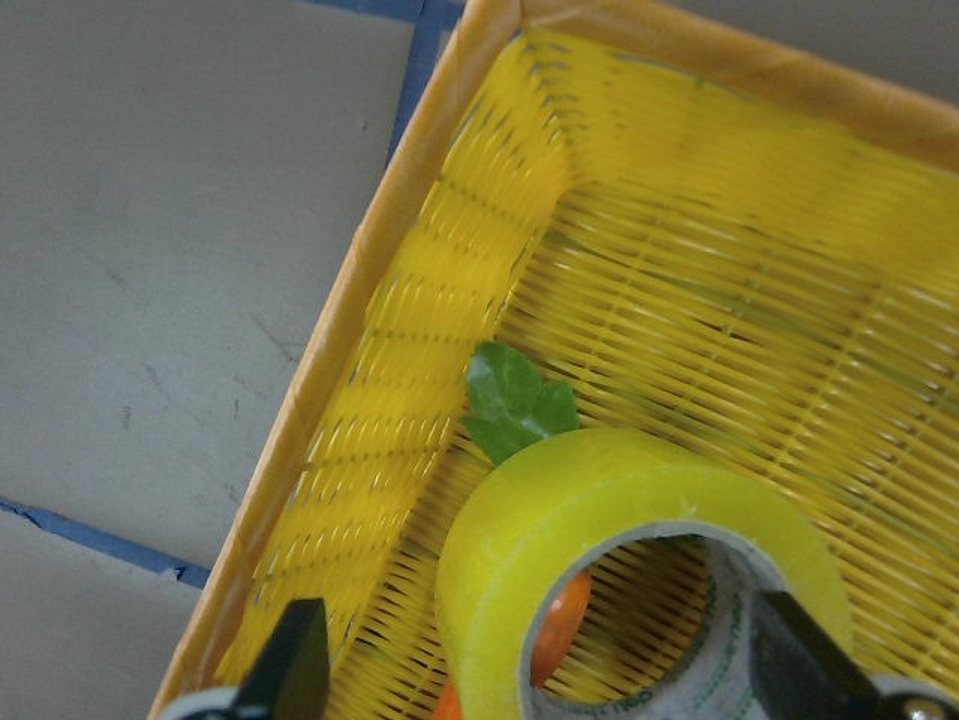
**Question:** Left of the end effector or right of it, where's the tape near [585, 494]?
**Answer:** Right

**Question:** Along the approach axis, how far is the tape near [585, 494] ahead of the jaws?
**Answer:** 1.3 cm

